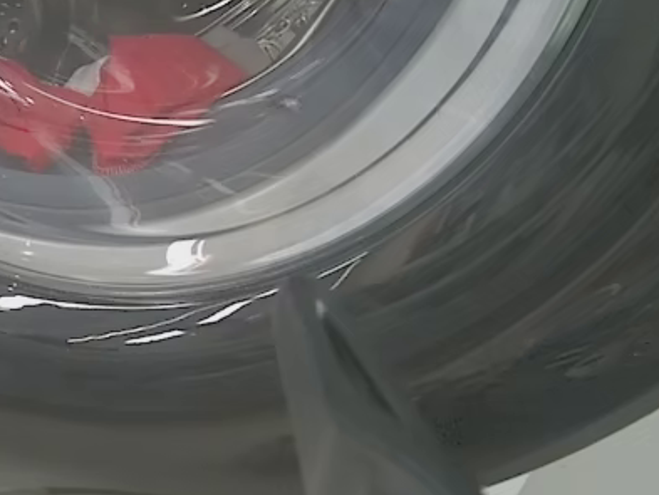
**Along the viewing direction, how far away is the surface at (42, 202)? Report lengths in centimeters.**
36.3 centimeters

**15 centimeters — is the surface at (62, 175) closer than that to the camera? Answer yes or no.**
no

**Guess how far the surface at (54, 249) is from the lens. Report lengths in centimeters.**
36.0 centimeters

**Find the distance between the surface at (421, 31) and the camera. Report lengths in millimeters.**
364 millimeters

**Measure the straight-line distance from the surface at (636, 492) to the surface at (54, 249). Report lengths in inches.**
23.7 inches

